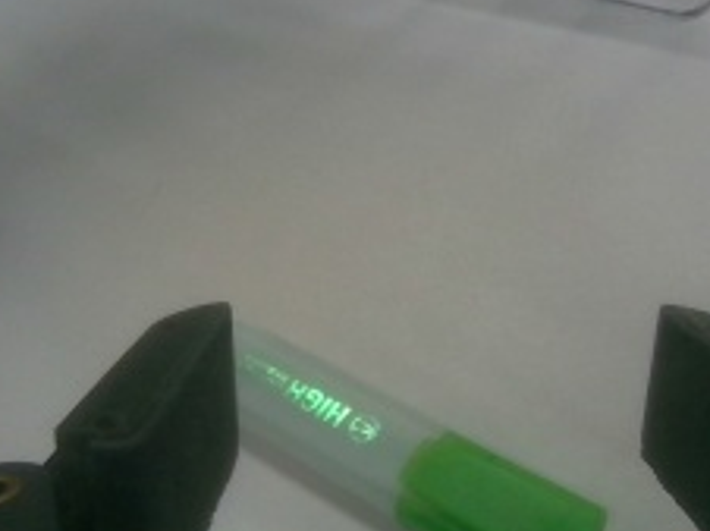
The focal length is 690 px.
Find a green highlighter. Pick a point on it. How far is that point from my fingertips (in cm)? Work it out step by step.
Where the fingertips would meet: pixel (433, 341), depth ≈ 11.2 cm
Green highlighter: pixel (460, 498), depth ≈ 14.6 cm
Forward = object depth - fingertip depth = 14.6 - 11.2 = 3.4 cm
Right of the fingertips ≈ 0.8 cm
Down from the fingertips ≈ 3.5 cm
Distance = √(forward² + right² + down²) = √(3.4² + 0.8² + 3.5²) = 4.9 cm
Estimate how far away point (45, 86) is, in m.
0.364
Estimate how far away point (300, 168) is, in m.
0.264
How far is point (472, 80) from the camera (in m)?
0.277
